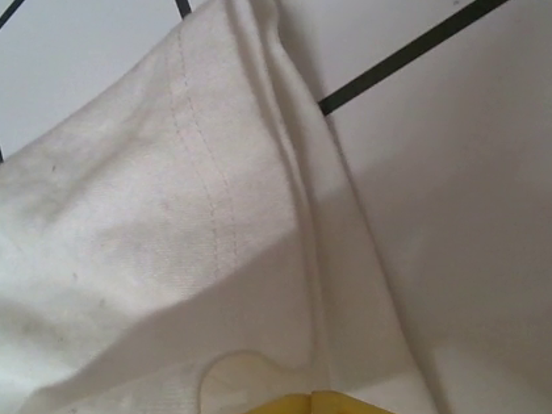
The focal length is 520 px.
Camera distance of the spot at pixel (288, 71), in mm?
125mm, roughly.
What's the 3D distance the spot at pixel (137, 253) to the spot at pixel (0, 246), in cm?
Best guess: 6.5cm.
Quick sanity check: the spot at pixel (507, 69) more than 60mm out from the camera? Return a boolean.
True
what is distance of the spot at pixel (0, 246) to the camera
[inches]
Approximately 7.1in.
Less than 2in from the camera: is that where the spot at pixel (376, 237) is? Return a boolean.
False
